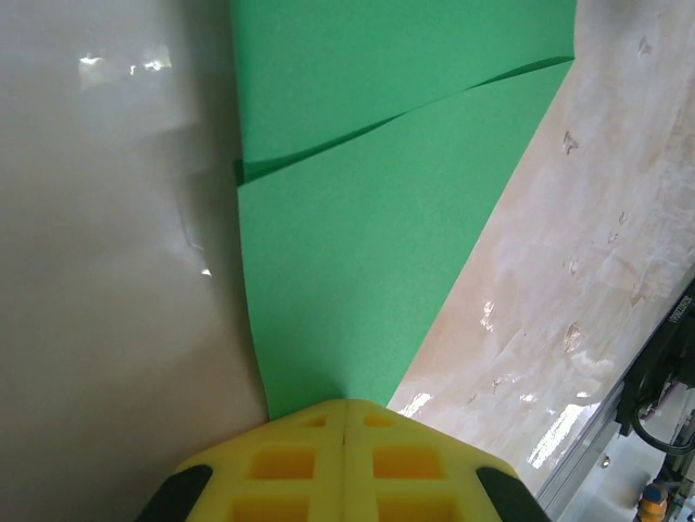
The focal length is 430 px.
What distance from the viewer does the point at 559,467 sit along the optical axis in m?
0.256

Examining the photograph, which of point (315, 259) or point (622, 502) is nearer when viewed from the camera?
point (315, 259)

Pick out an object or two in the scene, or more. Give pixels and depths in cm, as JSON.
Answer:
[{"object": "paper", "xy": [358, 272], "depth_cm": 8.2}]

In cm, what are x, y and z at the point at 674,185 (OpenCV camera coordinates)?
(18.4, -4.4, 23.2)

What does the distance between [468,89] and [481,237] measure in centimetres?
3.9

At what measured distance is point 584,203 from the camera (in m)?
0.152

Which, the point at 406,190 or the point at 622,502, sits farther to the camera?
the point at 622,502

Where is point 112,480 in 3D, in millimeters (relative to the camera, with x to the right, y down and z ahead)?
(-34, 32, 62)

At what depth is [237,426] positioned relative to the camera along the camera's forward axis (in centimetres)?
7.5

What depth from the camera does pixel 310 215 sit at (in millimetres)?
69

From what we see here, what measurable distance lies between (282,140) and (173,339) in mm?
33

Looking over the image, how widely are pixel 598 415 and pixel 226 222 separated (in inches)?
12.46

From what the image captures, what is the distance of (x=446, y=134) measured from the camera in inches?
3.45

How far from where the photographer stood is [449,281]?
0.344ft

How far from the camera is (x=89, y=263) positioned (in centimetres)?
5.1

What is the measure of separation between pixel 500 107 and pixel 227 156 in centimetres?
6.9

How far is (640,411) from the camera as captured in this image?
319mm
